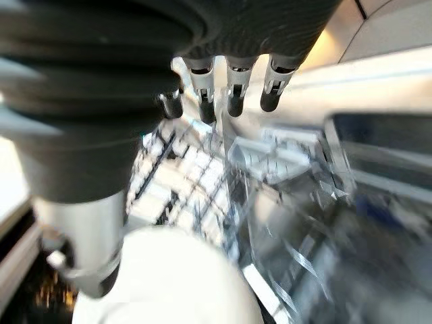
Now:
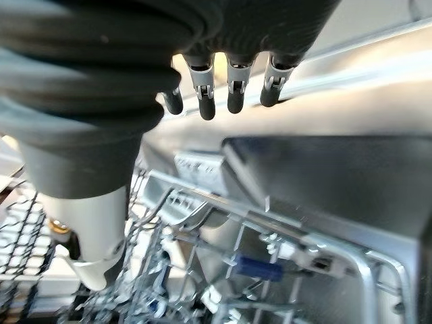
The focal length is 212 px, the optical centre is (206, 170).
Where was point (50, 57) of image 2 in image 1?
on the gripper
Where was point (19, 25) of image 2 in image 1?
on the gripper
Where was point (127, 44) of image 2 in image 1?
on the gripper
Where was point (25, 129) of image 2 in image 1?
on the gripper
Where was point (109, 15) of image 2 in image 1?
on the gripper
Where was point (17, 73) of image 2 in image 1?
on the gripper
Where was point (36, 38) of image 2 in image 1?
on the gripper
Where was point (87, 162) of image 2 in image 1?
on the gripper
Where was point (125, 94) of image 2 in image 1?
on the gripper
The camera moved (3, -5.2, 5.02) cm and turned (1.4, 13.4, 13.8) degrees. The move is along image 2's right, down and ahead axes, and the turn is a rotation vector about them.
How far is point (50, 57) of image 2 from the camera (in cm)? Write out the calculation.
In image 1: it moves with the camera, so can't triangulate
Estimated depth ≈ 4.4 cm
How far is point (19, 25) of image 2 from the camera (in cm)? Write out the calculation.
In image 1: it moves with the camera, so can't triangulate
Estimated depth ≈ 3.8 cm
